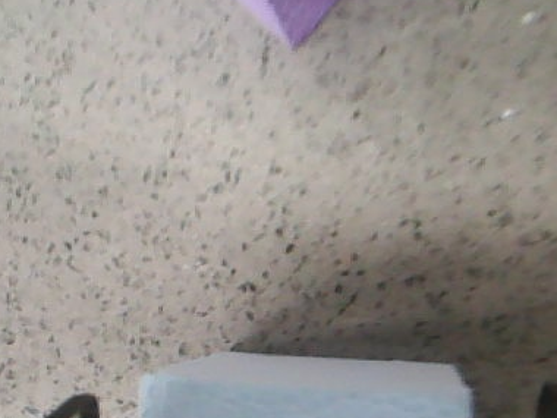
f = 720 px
Q: Give the depth of the spot at pixel (248, 301) relative to the camera. [millimetres]
A: approx. 191 mm
Q: Give me the range from the camera to the spot at pixel (203, 216). [millimetres]
A: approx. 196 mm
Q: Of the two, the spot at pixel (207, 107) and the spot at pixel (330, 405), which one is farther back?
A: the spot at pixel (207, 107)
Q: quick q: the spot at pixel (459, 349) under 270 mm from the cam?
A: yes
Q: Camera-to-spot at pixel (10, 401) range (millimetres)?
A: approx. 200 mm
Q: What distance separates the spot at pixel (459, 335) from the camera (millimetres)?
A: approx. 179 mm
Q: distance from the spot at pixel (459, 335) to the spot at pixel (330, 405) (millimetres)?
A: approx. 67 mm
